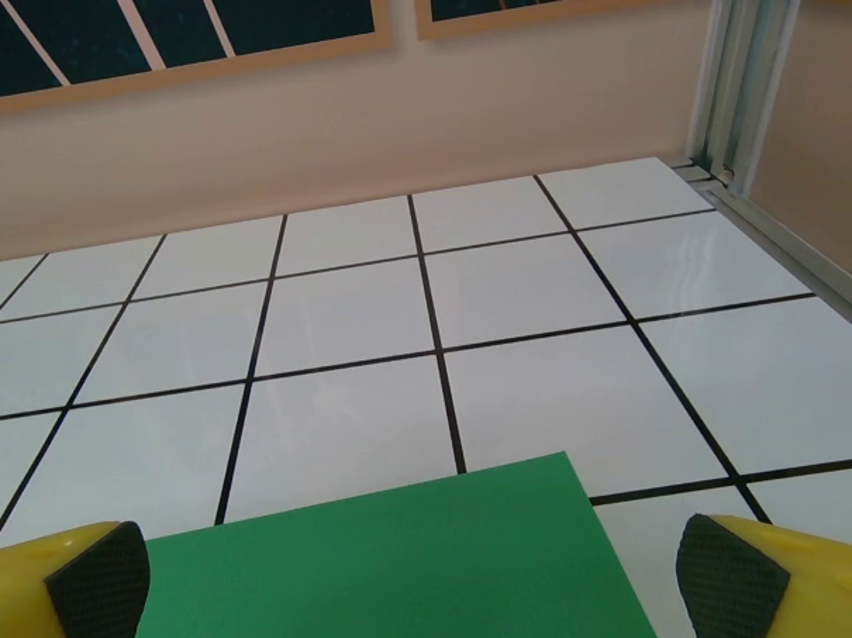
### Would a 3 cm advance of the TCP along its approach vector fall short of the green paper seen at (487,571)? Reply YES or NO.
YES

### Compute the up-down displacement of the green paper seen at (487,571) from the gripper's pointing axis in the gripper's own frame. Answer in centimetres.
down 8.3

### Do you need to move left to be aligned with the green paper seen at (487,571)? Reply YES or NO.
NO

